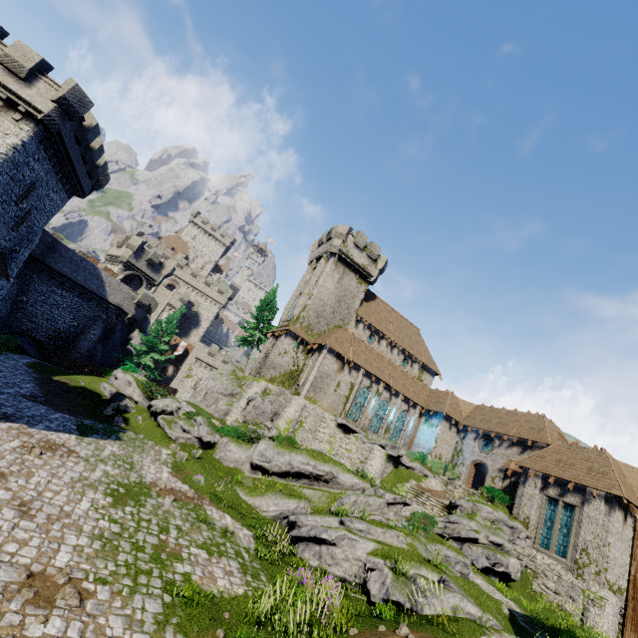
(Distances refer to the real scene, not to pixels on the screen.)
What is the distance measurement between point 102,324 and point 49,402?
20.4 m

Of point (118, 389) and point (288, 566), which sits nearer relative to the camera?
point (288, 566)

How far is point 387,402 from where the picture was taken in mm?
35219

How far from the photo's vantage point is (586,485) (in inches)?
859

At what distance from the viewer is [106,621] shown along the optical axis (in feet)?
19.5

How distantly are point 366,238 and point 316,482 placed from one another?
28.0m

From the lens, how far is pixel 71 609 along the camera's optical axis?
5836 mm

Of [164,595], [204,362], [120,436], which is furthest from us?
[204,362]

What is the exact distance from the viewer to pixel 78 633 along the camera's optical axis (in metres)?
5.46

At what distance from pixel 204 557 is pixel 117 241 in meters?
44.3

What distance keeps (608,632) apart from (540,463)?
31.7ft

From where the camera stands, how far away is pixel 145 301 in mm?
39000

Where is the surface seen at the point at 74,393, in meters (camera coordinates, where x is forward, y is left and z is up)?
(23.73, 18.21, -5.53)

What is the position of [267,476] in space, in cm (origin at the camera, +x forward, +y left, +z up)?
(1908, 307, -939)

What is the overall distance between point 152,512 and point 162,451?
8.23 meters

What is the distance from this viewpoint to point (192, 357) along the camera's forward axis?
5628 cm

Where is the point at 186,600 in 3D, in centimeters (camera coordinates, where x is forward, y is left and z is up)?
(757, 314, -669)

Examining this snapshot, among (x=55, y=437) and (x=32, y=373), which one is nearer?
(x=55, y=437)

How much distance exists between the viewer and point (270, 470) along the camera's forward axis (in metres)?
18.9

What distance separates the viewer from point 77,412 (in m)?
19.6

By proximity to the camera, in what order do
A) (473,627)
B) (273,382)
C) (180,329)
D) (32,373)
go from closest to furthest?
(473,627), (32,373), (273,382), (180,329)

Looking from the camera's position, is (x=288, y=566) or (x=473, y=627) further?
(x=288, y=566)

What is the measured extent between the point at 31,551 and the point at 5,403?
437 inches
